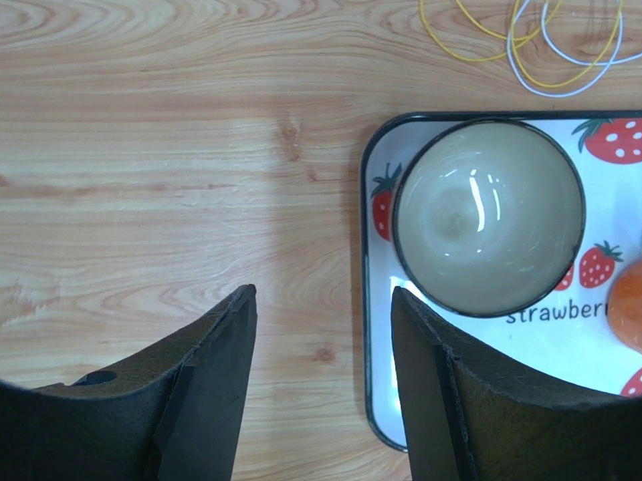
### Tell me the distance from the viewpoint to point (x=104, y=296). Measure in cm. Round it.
33 centimetres

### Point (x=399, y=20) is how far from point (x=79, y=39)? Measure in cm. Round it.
23 centimetres

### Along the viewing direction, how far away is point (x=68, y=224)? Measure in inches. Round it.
13 inches

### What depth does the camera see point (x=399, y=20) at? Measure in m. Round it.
0.33 metres

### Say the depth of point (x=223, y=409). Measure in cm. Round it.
10 centimetres

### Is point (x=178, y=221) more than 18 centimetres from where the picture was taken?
yes

